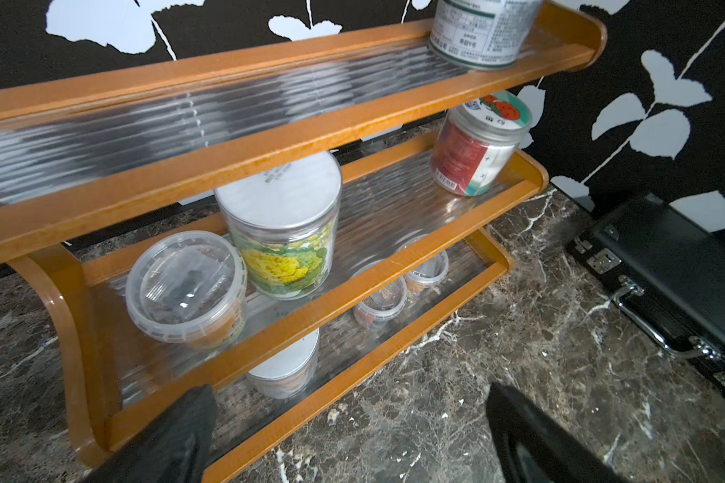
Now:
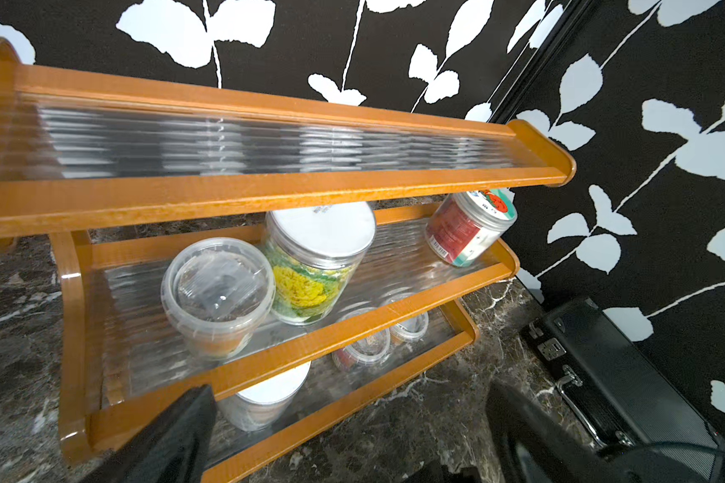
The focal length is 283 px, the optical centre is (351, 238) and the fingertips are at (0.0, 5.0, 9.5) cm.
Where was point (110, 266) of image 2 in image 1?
[104, 280]
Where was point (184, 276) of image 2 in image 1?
[151, 281]
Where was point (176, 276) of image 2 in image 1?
[142, 283]
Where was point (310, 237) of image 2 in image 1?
[262, 212]
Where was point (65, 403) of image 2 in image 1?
[75, 419]
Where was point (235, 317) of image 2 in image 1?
[204, 312]
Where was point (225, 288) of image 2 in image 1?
[192, 284]
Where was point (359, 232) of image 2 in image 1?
[323, 190]
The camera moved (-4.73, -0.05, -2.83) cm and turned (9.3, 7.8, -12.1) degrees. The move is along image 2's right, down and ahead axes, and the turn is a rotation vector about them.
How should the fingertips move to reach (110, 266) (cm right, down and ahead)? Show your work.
In image 1: (104, 280)
Lens distortion: small
Without the rotation = (104, 280) rotated by (-9.3, -7.8, 12.1) degrees = (9, 271)
Shift in x = 9 - 110 = -101 px
Pixels from centre = 9 - 351 = -342 px
Depth = (focal length * move right - pixels from centre * move ahead) / shift = (283 * (-4.73) - (-342) * (-2.83)) / (-101) = (-1338.59 - 967.86) / (-101) = -2306.45 / (-101) = 22.8 cm
Right of the camera ≈ -19.4 cm
Down from the camera ≈ 2.1 cm
Offset = (right, down, depth) - fingertips = (-19.4, 2.1, 22.8) - (0.0, 5.0, 9.5) = (-19.4, -2.9, 13.3) cm
If I closed now, would that point be between the fingertips? no
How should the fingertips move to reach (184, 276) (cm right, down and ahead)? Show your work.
In image 1: (151, 281)
Lens distortion: small
Without the rotation = (151, 281) rotated by (-9.3, -7.8, 12.1) degrees = (69, 283)
Shift in x = 69 - 184 = -115 px
Pixels from centre = 69 - 351 = -282 px
Depth = (focal length * move right - pixels from centre * move ahead) / shift = (283 * (-4.73) - (-282) * (-2.83)) / (-115) = (-1338.59 - 798.06) / (-115) = -2136.65 / (-115) = 18.6 cm
Right of the camera ≈ -11.0 cm
Down from the camera ≈ 2.3 cm
Offset = (right, down, depth) - fingertips = (-11.0, 2.3, 18.6) - (0.0, 5.0, 9.5) = (-11.0, -2.7, 9.1) cm
If I closed now, would that point be between the fingertips? no
